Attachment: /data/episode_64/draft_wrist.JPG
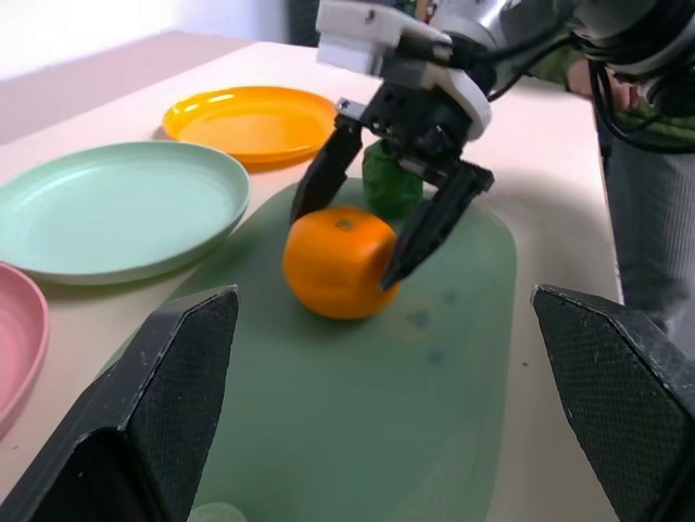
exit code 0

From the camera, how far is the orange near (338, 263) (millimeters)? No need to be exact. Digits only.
230
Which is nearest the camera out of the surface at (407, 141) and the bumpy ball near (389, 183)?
surface at (407, 141)
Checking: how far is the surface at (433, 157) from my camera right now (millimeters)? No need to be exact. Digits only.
247
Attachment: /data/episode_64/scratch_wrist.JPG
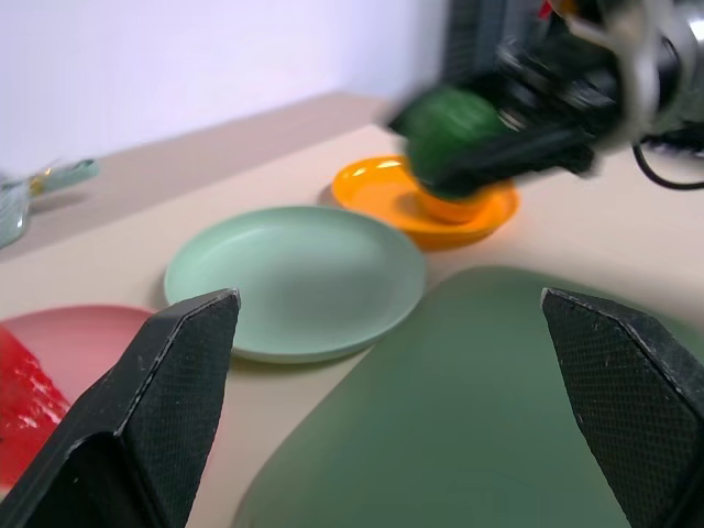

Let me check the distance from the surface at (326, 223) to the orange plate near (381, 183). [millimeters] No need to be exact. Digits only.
130
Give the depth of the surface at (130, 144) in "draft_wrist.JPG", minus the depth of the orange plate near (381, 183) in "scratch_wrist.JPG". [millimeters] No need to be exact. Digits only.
-109
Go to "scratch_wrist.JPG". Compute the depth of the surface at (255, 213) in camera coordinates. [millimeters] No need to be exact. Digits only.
389
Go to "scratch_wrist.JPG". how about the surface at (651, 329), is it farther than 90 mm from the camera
no
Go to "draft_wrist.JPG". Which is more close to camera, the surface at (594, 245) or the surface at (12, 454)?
surface at (12, 454)
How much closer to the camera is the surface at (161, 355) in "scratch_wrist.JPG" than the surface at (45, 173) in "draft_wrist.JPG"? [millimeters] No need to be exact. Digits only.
288
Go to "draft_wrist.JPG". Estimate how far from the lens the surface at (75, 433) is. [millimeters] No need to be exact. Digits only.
55
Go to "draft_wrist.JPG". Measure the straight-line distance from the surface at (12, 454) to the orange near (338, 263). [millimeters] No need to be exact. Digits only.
176
